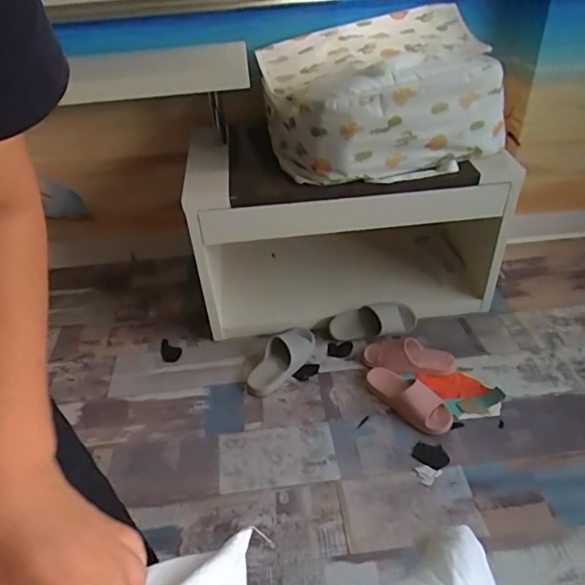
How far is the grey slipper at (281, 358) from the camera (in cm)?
139.7
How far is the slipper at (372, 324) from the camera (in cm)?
144.4
